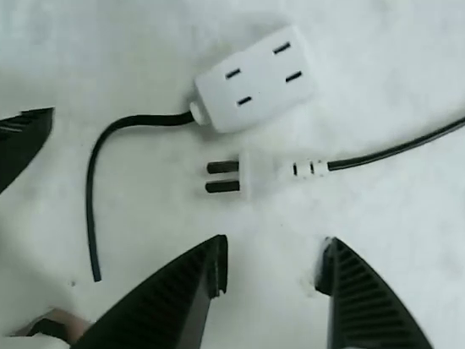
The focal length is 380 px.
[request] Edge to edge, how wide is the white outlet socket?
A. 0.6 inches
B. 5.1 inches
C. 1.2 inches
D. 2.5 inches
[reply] C.
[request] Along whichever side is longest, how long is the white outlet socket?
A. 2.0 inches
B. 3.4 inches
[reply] A.
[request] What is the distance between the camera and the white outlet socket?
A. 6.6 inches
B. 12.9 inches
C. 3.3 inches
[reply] A.
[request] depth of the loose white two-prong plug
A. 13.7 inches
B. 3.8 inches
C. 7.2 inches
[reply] C.
